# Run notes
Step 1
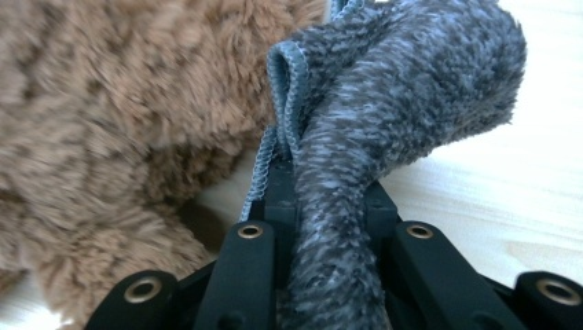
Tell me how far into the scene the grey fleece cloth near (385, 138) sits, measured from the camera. Roughly 8.1 centimetres
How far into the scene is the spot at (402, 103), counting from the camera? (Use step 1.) Roughly 8.1 centimetres
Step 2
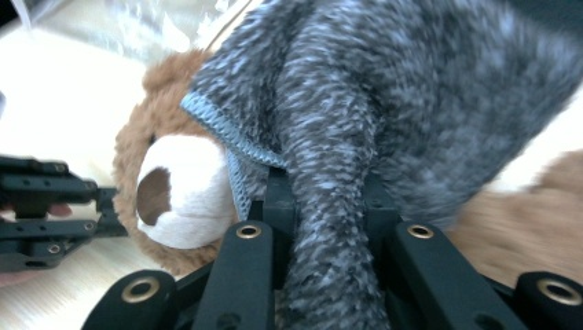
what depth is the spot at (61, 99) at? Roughly 32.0 centimetres
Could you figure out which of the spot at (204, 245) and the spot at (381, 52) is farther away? The spot at (204, 245)
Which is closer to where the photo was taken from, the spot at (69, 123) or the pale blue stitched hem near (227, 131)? The pale blue stitched hem near (227, 131)
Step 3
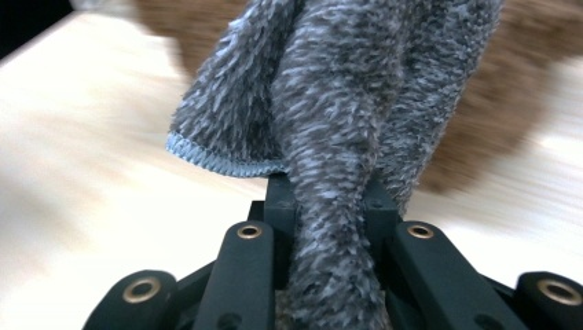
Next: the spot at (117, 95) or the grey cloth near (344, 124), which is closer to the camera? The grey cloth near (344, 124)
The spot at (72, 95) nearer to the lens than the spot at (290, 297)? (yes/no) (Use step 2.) No
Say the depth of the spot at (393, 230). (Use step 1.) Roughly 7.5 centimetres
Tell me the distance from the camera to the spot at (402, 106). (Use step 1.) Roughly 8.1 centimetres
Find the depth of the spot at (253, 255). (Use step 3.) Roughly 6.5 centimetres
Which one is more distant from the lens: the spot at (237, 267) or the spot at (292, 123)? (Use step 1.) The spot at (292, 123)
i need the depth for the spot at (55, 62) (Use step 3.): Roughly 35.0 centimetres
